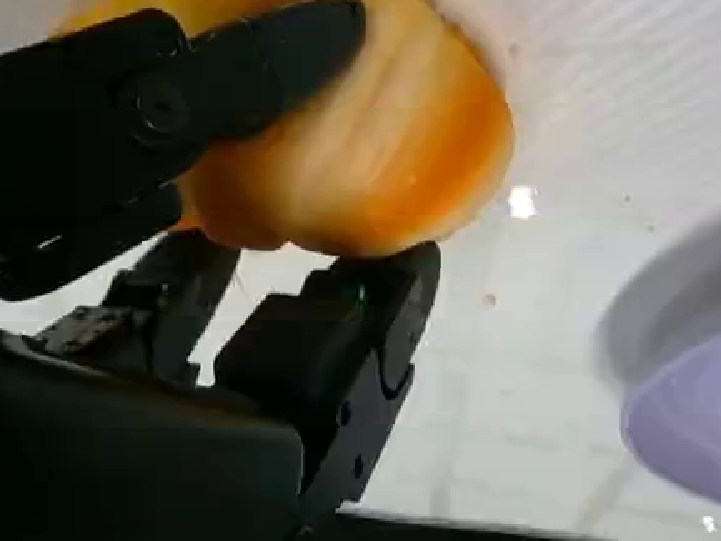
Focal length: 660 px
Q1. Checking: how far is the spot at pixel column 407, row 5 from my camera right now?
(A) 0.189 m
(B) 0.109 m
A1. B

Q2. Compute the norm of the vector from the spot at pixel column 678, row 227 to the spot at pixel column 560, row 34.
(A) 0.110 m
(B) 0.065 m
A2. B

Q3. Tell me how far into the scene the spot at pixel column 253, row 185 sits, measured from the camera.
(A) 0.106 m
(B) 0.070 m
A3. A

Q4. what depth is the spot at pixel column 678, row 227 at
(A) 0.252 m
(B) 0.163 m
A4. B

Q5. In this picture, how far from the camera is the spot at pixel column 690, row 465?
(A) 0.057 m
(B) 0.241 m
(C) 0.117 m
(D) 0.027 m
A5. B

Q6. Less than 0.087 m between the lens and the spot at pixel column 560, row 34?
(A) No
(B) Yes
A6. A

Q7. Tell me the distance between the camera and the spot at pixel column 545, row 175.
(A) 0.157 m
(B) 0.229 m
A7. A

